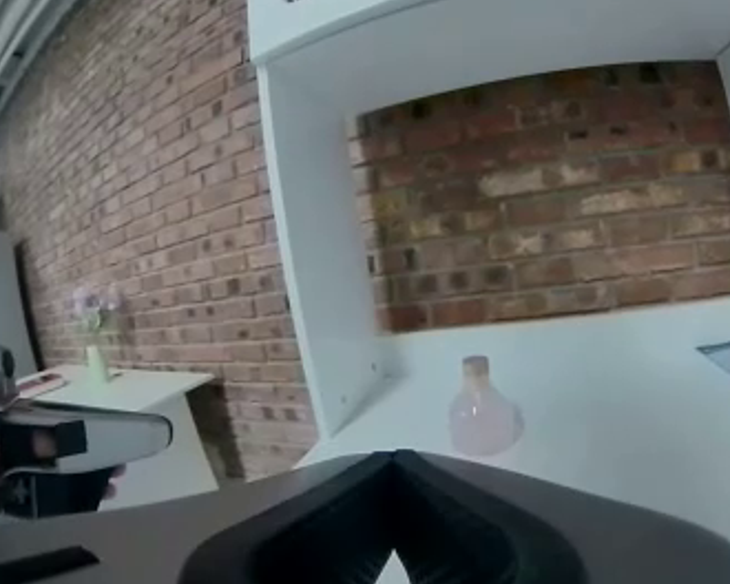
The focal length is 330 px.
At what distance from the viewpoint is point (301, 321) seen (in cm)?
42.4

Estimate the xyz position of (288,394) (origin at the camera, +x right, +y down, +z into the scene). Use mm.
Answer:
(-200, 265, 849)

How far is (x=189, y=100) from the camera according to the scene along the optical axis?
0.831 meters

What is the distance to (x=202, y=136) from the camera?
0.826 m

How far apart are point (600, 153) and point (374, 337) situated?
21.43 inches

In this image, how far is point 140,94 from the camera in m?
0.912

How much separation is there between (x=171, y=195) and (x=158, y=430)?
911mm

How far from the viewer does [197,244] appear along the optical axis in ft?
2.903

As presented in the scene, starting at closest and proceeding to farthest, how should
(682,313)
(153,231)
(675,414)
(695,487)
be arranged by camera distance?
(695,487) → (675,414) → (682,313) → (153,231)

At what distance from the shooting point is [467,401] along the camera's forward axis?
14.09 inches

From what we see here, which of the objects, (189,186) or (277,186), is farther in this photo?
(189,186)

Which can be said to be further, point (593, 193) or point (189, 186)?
point (189, 186)

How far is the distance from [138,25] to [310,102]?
41.54 inches

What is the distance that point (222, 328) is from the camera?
898mm

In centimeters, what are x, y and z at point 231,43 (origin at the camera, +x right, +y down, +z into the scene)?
(-37.2, -65.4, 75.0)

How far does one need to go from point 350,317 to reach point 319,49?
38.9 centimetres

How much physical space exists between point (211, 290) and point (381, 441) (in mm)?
675

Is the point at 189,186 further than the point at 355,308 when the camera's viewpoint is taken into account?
Yes

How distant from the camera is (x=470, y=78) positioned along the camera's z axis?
0.478 meters

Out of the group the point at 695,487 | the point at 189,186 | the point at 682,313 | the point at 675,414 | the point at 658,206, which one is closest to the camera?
the point at 695,487

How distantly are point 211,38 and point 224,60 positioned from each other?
0.356ft

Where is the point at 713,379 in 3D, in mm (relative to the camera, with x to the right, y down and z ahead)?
(484, 129, 318)

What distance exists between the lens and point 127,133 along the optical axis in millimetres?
958
